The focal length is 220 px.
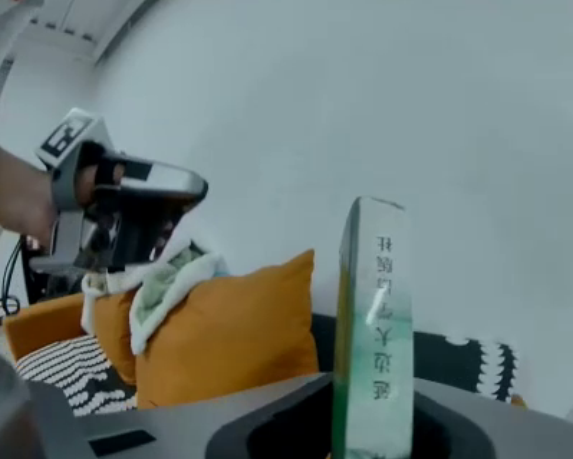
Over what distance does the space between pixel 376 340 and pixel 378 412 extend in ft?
0.085

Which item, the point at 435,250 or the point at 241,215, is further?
the point at 241,215

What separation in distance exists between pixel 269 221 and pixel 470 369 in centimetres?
61.6

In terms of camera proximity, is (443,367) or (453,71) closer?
(443,367)

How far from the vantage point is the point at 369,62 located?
1.594ft

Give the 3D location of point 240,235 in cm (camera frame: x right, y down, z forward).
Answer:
(-13.7, 1.8, 67.5)

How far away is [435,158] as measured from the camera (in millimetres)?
395

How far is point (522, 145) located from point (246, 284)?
661 millimetres

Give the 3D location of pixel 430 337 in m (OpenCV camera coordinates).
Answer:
(0.299, 0.232, 0.359)

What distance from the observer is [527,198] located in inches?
10.84

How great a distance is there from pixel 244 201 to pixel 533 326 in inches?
32.29

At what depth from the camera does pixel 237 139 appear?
2.294 feet

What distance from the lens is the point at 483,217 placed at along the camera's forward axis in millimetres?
332

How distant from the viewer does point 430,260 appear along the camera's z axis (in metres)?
0.393

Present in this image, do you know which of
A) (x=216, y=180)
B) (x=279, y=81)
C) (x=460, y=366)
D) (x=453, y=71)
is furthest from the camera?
(x=216, y=180)

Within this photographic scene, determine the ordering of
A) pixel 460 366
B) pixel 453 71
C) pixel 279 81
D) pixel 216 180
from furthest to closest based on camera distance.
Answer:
pixel 216 180
pixel 279 81
pixel 453 71
pixel 460 366

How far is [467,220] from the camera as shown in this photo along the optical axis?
352 mm

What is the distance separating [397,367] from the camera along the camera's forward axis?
52mm

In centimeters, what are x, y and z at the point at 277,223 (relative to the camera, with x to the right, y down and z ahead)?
(-2.3, -1.7, 60.5)

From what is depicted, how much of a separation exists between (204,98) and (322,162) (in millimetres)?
593

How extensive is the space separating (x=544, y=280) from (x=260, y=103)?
0.884m

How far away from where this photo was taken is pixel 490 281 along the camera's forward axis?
31.3 centimetres

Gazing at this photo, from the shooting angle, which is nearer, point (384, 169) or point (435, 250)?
point (435, 250)
